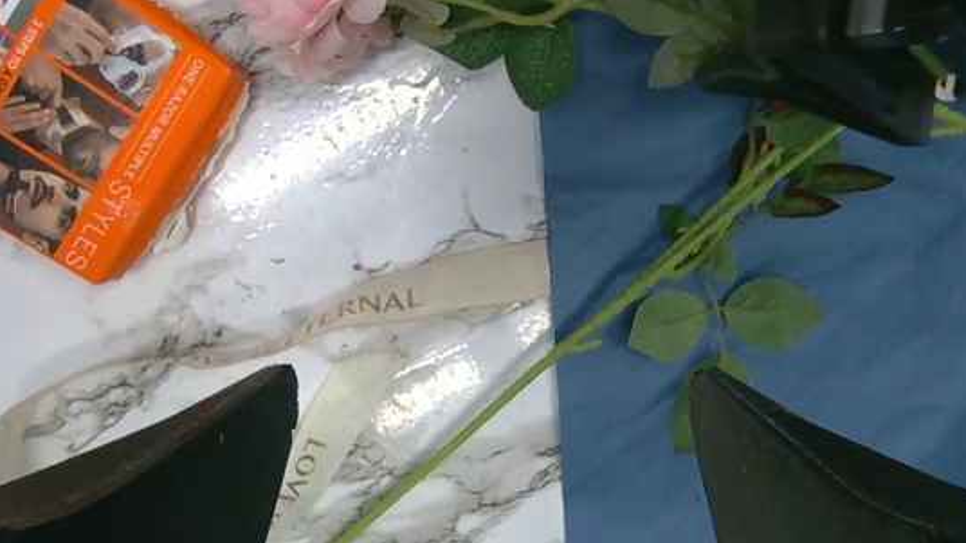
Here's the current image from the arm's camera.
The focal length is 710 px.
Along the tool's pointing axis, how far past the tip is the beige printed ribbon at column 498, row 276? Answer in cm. about 12.0 cm
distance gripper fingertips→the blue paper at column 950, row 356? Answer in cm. about 28.7 cm
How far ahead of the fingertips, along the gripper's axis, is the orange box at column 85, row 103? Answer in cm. about 13.3 cm
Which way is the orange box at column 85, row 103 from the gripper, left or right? left
